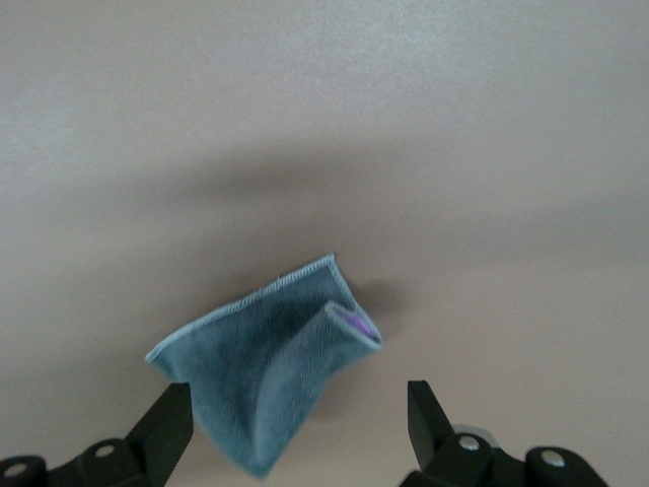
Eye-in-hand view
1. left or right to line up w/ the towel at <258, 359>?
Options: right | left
left
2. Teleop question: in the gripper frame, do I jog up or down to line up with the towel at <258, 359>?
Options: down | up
down
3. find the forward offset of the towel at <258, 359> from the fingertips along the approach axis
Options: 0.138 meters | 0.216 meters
0.138 meters
